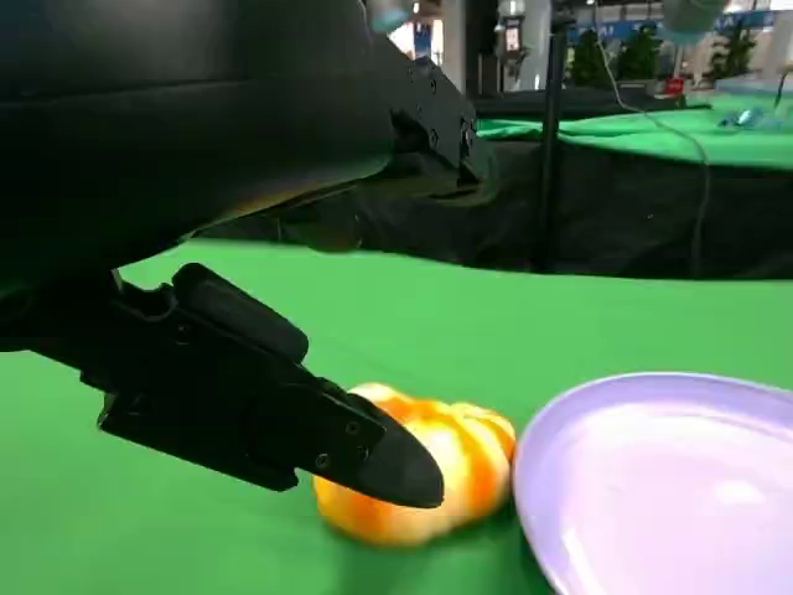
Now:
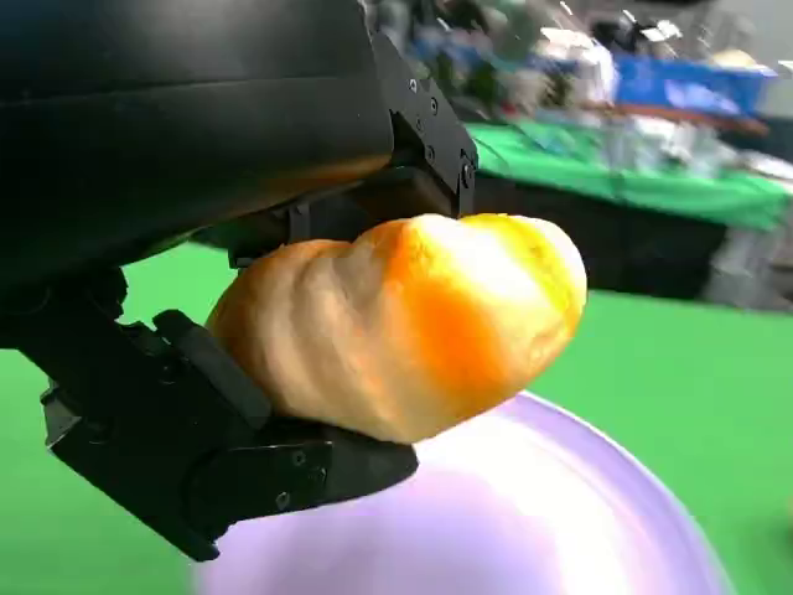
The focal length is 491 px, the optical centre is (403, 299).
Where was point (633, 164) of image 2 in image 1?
out of view
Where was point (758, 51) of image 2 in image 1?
out of view
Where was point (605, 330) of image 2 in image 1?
out of view
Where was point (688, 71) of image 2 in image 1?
out of view
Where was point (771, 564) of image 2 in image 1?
out of view
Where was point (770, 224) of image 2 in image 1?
out of view
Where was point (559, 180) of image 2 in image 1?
[775, 159]
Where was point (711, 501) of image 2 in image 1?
out of view
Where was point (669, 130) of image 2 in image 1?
out of view
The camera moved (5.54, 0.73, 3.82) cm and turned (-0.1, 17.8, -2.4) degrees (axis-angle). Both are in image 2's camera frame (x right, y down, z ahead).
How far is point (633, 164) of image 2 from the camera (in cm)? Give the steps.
Match in image 1: out of view, so can't triangulate
Depth by eye ≈ 82.0 cm
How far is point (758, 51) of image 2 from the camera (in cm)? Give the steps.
Match in image 1: out of view, so can't triangulate
Depth by eye ≈ 115.7 cm
